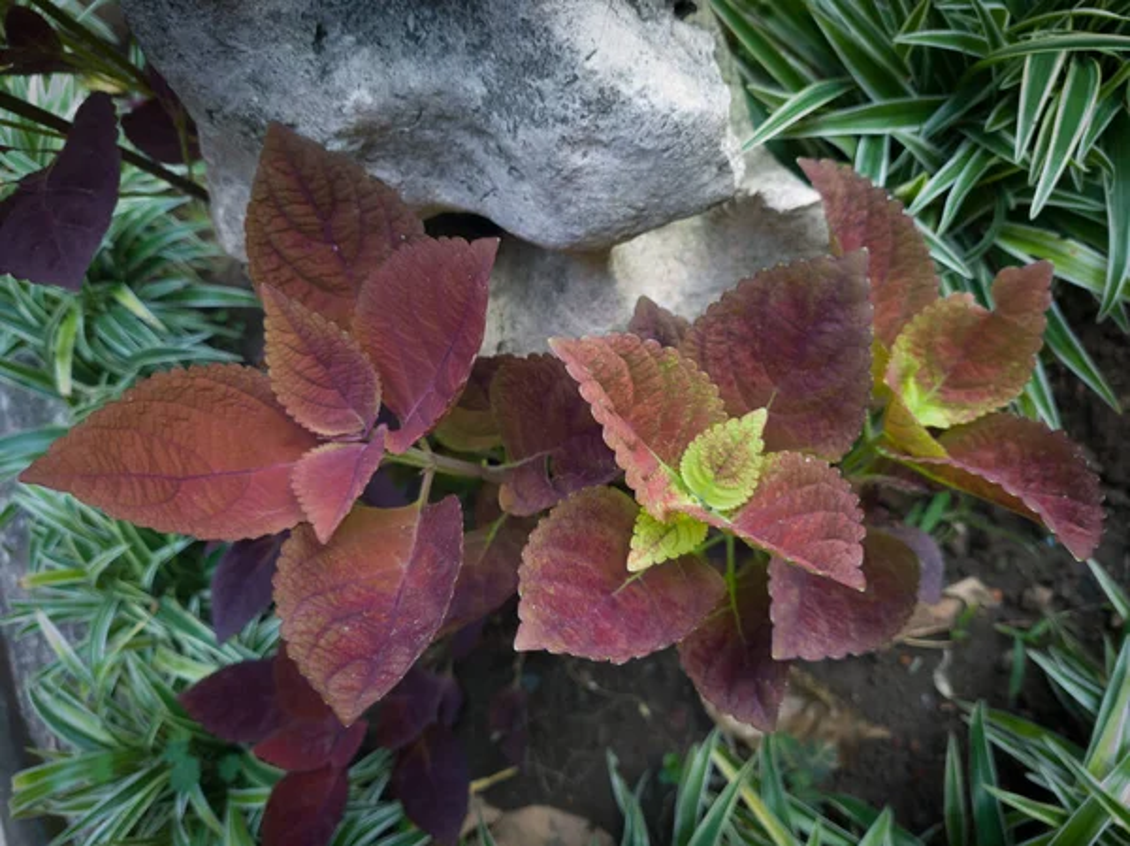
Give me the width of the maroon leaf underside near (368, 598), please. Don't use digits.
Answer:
Five centimetres.
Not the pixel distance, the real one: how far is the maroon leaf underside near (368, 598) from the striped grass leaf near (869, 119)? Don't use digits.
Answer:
Thirty-five centimetres.
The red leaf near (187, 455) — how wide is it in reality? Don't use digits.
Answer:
Five centimetres.
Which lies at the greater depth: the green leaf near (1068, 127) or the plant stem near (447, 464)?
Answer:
The green leaf.
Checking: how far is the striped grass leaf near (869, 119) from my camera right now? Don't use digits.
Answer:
Fifty-six centimetres.
